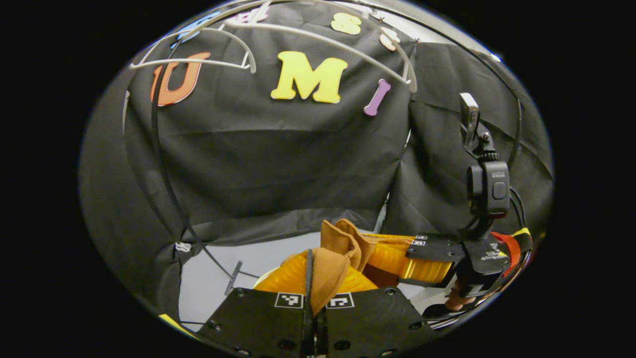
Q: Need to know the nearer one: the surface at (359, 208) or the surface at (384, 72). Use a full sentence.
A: Looking at the surface at (359, 208) and the surface at (384, 72), what sits nearer the lens is the surface at (384, 72).
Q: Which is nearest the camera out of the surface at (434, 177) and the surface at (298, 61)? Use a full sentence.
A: Measured from the camera, the closer of the surface at (434, 177) and the surface at (298, 61) is the surface at (298, 61).
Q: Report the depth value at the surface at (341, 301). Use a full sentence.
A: The image puts the surface at (341, 301) at a depth of 2.4 inches.
